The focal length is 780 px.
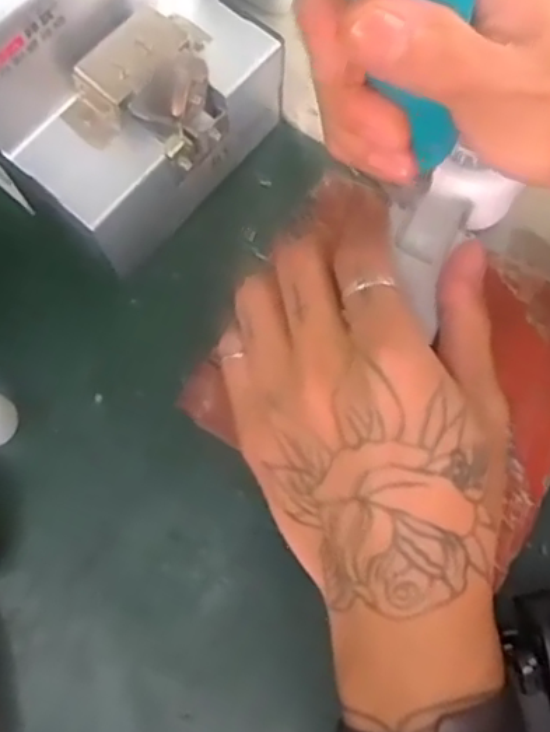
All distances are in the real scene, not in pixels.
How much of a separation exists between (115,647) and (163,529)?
48 millimetres

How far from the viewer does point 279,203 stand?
1.314ft

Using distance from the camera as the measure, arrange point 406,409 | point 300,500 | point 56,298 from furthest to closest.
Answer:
1. point 56,298
2. point 300,500
3. point 406,409

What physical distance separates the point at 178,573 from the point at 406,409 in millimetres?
144

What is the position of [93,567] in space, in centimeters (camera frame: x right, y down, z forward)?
(-7.8, 8.2, 36.2)

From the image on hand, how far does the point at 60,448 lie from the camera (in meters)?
0.373

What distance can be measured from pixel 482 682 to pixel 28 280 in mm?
260

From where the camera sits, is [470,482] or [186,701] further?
[186,701]

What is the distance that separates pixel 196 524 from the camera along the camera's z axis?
36.6 cm

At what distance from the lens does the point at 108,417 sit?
0.375m

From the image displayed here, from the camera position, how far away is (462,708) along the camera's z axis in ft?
0.911

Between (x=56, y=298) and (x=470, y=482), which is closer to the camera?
(x=470, y=482)

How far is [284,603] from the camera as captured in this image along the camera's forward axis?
360mm

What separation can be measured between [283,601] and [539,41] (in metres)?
0.250

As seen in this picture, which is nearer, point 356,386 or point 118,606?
point 356,386

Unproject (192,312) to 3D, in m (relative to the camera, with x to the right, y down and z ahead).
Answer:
(-0.041, -0.028, 0.385)

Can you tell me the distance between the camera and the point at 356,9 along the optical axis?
0.184 metres

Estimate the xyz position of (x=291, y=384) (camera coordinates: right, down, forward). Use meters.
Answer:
(0.006, 0.004, 0.286)

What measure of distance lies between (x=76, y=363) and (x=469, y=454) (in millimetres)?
194

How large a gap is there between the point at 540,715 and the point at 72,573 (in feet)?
0.625

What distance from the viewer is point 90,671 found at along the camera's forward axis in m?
0.356

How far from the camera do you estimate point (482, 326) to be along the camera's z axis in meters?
0.301

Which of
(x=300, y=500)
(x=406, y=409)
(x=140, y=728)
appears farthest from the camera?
(x=140, y=728)
